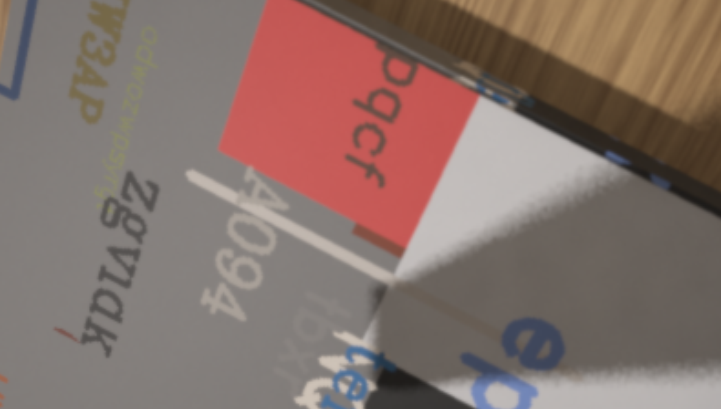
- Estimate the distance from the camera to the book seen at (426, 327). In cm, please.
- Approx. 12.5 centimetres
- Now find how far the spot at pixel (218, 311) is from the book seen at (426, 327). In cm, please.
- Approx. 3.8 centimetres
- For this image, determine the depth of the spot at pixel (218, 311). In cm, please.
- Approx. 13.7 centimetres
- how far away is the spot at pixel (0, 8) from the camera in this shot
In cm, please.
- Approx. 14.6 centimetres
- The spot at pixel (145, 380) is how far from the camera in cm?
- Approx. 14.8 centimetres
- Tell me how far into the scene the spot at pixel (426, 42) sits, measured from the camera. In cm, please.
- Approx. 12.2 centimetres
